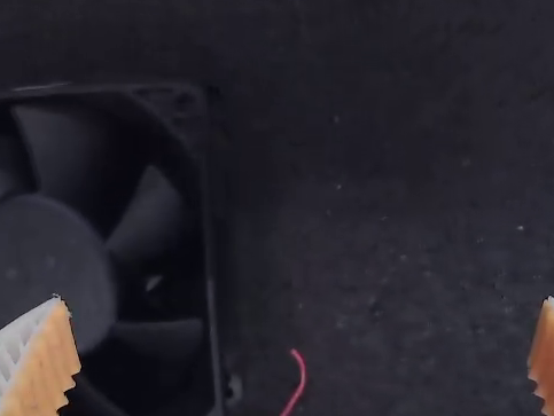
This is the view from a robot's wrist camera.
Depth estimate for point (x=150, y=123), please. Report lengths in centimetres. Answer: 13.1 cm
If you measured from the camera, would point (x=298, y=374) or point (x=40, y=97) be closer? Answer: point (x=40, y=97)
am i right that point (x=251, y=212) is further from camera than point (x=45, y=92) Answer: yes
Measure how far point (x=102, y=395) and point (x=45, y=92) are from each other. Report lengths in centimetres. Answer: 7.7 cm
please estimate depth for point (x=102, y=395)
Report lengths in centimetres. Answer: 15.1 cm
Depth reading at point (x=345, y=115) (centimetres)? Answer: 15.7 cm
